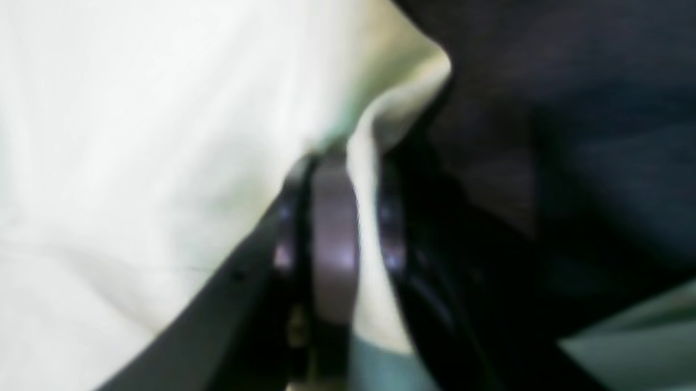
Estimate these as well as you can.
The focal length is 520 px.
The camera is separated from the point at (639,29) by 8.8 centimetres.
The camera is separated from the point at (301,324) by 9.6 centimetres.
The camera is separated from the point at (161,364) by 6.5 centimetres.
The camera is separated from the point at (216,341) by 6.9 centimetres.
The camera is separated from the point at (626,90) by 9.0 centimetres.
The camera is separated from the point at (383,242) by 9.2 centimetres.
